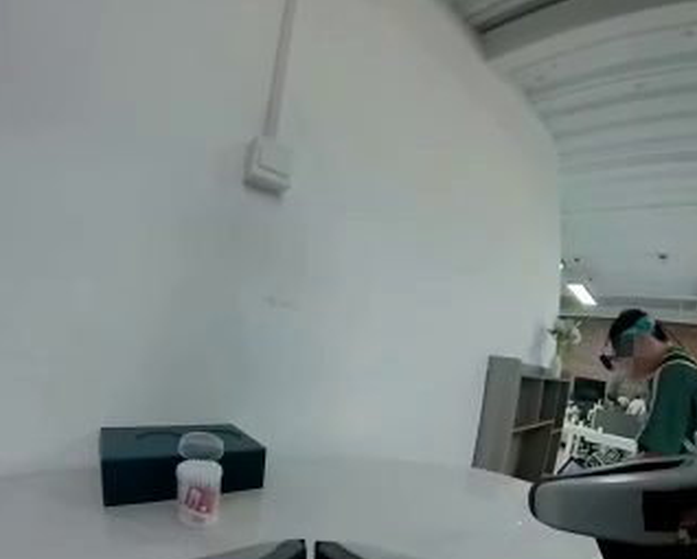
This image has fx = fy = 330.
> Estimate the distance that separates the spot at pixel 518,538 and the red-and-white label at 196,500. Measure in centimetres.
45.7cm
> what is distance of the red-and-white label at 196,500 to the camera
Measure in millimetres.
295mm
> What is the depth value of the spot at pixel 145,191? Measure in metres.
0.520m
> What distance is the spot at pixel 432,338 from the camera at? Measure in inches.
39.7in
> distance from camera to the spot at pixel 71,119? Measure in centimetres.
44.7cm
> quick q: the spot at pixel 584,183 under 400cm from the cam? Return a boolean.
True
